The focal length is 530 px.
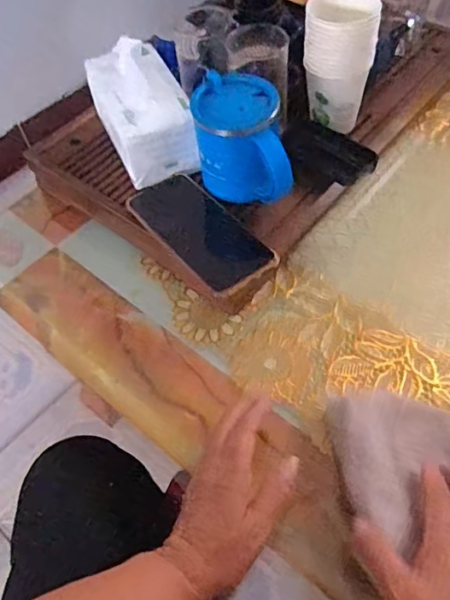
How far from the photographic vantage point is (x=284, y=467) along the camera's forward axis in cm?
41.4

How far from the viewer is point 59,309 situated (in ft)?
1.886

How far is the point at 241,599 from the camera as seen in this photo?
0.807 meters

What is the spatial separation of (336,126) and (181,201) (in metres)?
0.200

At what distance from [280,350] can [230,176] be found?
0.183 metres

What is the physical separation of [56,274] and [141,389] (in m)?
0.177

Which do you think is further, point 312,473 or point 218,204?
point 218,204

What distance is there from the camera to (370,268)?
592mm

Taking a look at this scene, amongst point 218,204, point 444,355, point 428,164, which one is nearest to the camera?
point 444,355

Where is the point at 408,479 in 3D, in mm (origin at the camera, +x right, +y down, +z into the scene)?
(146, 142, 425)

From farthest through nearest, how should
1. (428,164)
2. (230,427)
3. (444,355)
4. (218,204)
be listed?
(428,164), (218,204), (444,355), (230,427)

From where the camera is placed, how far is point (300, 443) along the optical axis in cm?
48.1

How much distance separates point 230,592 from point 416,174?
2.177 feet

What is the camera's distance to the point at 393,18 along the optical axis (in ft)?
2.272

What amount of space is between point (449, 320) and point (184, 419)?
0.938 ft

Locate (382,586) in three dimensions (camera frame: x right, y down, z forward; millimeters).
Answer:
(109, 198, 370)

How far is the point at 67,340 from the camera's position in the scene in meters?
0.558

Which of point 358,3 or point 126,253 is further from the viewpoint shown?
point 126,253

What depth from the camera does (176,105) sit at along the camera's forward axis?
555 millimetres

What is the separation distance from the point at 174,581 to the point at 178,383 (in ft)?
0.640

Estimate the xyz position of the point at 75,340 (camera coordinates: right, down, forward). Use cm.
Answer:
(-15.7, 4.2, 55.8)

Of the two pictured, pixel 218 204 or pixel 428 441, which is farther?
pixel 218 204

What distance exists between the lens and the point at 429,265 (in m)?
0.590
